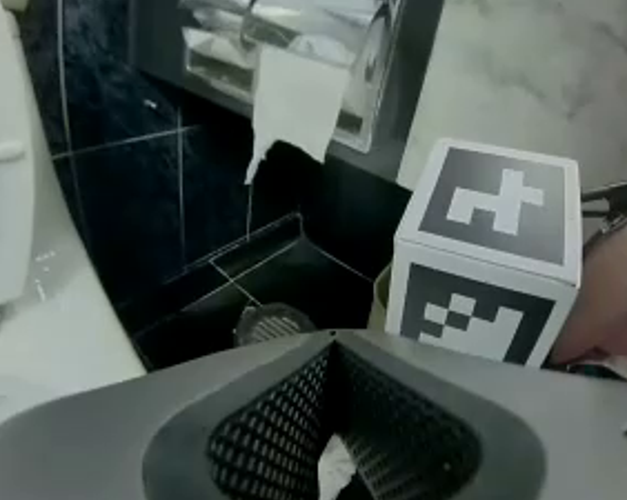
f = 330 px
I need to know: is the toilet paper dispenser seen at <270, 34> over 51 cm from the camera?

No.

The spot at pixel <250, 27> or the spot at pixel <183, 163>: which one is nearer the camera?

That's the spot at pixel <250, 27>.

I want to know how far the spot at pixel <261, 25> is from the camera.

Estimated at 29.0 cm.

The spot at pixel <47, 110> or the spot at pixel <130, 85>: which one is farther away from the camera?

The more distant is the spot at pixel <130, 85>.

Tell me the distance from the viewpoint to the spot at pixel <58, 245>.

That's 39.1 cm.

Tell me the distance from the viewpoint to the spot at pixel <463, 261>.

Around 11.0 cm.

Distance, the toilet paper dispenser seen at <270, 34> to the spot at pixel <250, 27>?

That's roughly 4.0 cm.

